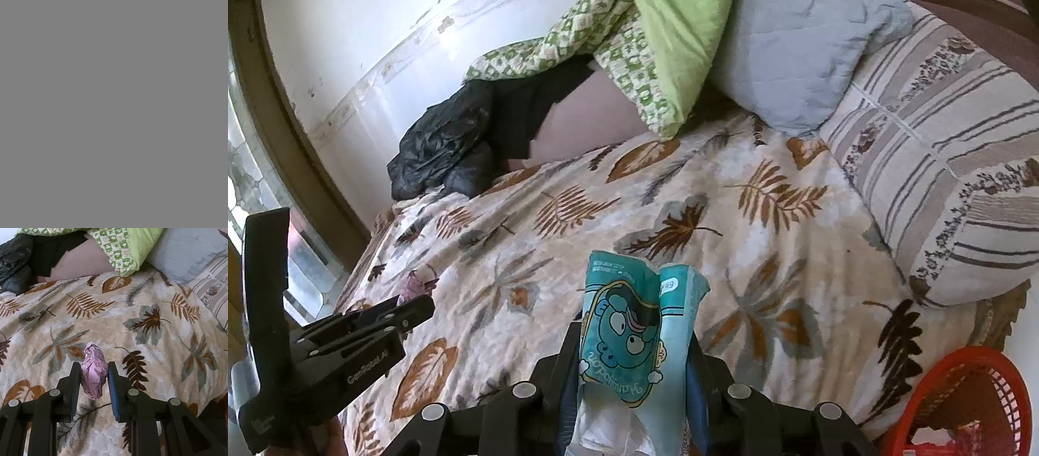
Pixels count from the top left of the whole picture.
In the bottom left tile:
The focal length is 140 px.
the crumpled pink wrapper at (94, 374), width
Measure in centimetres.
Best guess: 2.1 cm.

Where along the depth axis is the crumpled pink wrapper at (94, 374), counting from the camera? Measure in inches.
Close to 4.1 in.

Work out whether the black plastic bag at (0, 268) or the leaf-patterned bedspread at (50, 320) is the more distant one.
The black plastic bag lies farther out.

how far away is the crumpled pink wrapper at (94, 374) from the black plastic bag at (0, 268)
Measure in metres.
approx 0.693 m

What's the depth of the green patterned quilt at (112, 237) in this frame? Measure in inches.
The green patterned quilt at (112, 237) sits about 21.1 in away.

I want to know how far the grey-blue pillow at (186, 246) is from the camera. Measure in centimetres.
Roughly 40.9 cm.

